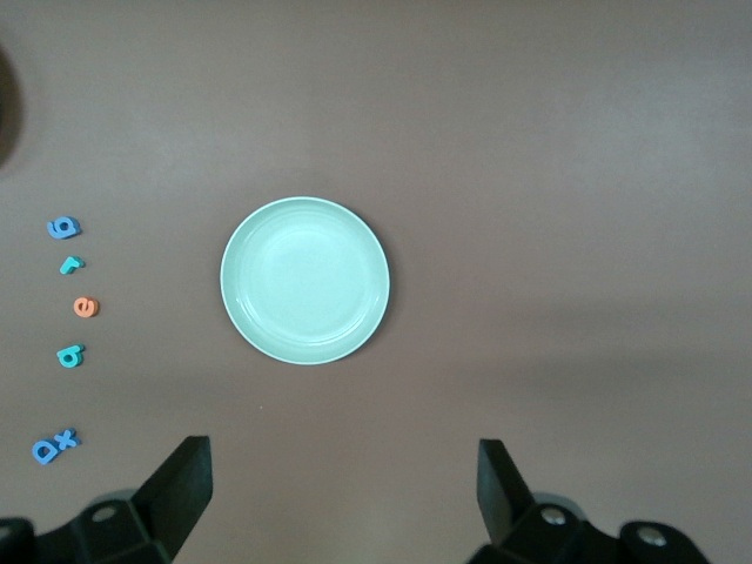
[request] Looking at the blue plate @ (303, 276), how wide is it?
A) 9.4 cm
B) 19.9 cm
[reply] B) 19.9 cm
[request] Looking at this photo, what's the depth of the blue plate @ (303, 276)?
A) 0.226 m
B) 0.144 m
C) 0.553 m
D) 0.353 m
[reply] C) 0.553 m
